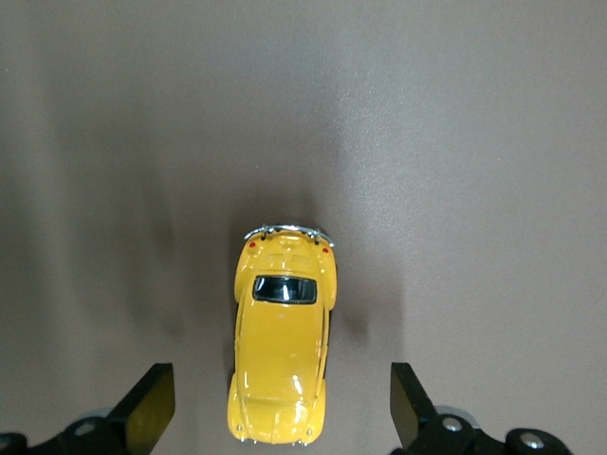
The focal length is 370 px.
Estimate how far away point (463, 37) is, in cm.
15.7
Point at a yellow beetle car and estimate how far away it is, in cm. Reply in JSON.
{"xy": [285, 283], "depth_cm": 14.5}
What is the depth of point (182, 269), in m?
0.176
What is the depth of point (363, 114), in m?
0.163
